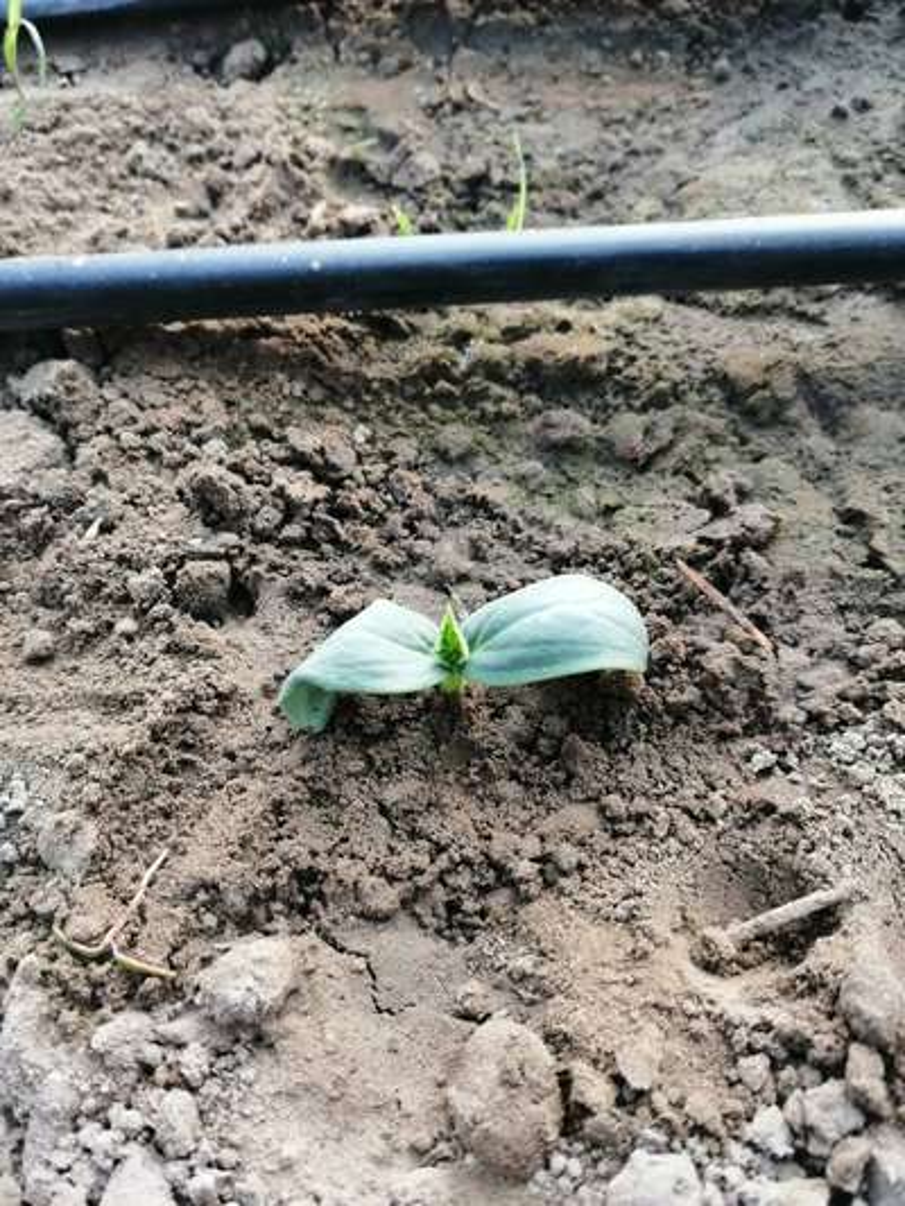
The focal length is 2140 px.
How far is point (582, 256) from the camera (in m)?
0.444
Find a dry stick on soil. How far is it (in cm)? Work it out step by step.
Position in the image: (777, 919)
Edge pixels: (709, 946), (856, 888)
Size in the image = sqrt((856 - 709)^2 + (946 - 888)^2) = 158 px
Actual size ≈ 2.7 cm
Depth = focal length * actual size / size in the image = 2140 * 2.7 / 158 = 36.6 cm
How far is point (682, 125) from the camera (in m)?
0.522
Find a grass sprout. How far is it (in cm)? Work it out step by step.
Position in the image: (521, 193)
Edge pixels: (516, 132), (516, 234)
Size in the image = 234 - 132 = 102 px
Actual size ≈ 2.3 cm
Depth = focal length * actual size / size in the image = 2140 * 2.3 / 102 = 48.3 cm
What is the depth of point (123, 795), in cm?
38.6
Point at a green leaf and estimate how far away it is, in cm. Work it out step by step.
Position in the image: (555, 632)
Edge pixels: (469, 645), (643, 621)
Size in the image = sqrt((643 - 469)^2 + (645 - 621)^2) = 176 px
Actual size ≈ 3.2 cm
Depth = focal length * actual size / size in the image = 2140 * 3.2 / 176 = 38.9 cm
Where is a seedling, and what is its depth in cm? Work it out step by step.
Position in the image: (471, 648)
Edge pixels: (286, 684), (639, 616)
Size in the image = sqrt((639 - 286)^2 + (684 - 616)^2) = 359 px
Actual size ≈ 6.5 cm
Depth = focal length * actual size / size in the image = 2140 * 6.5 / 359 = 38.7 cm
